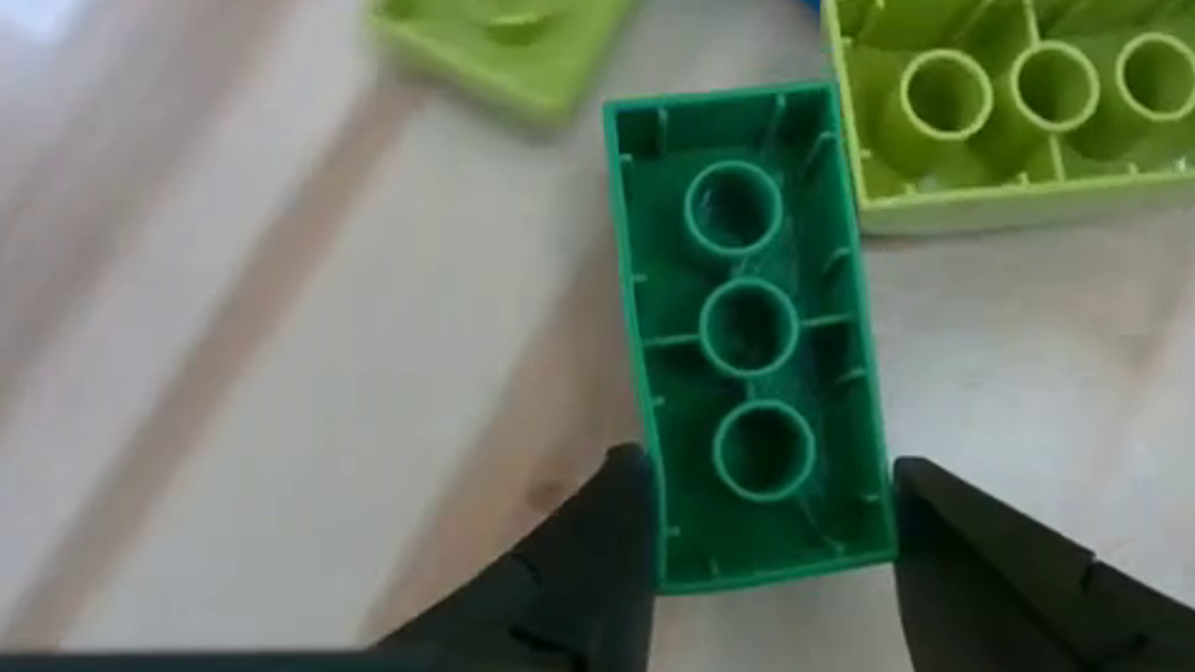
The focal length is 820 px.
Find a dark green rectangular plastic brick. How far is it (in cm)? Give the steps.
Pixel: (730, 177)
Endpoints: (719, 94), (780, 579)
Apparent size = √((780 − 719)² + (579 − 94)²) = 489 px
Actual size ≈ 6.1 cm
Distance = focal length × actual size ÷ apparent size = 820 × 6.1 ÷ 489 = 10.2 cm
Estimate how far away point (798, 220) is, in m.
0.11
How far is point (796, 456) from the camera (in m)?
0.10
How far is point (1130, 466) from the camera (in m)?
0.13
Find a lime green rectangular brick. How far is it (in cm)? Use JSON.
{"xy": [1055, 94], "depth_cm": 11.3}
